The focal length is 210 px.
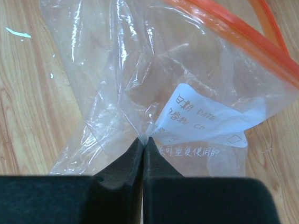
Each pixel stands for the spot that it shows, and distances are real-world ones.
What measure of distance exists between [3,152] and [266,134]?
332 mm

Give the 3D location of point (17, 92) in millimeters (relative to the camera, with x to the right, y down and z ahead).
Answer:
(-166, -25, 261)

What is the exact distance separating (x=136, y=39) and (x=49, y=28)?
11.6 centimetres

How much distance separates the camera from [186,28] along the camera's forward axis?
254mm

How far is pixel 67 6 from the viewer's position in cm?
26.5

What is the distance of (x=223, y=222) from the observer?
29 mm

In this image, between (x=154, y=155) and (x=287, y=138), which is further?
(x=287, y=138)

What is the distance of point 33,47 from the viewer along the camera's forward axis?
266 mm

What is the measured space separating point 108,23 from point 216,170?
22.3 centimetres

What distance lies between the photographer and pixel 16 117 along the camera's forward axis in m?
0.258

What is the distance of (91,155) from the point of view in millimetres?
244

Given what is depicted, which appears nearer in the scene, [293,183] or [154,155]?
[154,155]

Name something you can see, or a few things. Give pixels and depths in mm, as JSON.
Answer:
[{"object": "zip-top bag", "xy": [197, 64], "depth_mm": 250}]

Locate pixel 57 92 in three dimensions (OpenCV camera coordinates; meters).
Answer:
(-0.116, -0.024, 0.261)

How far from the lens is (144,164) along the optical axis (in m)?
0.097

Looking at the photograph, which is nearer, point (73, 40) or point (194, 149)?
point (194, 149)

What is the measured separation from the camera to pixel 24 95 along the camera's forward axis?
261 mm

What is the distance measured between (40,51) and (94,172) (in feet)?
0.554
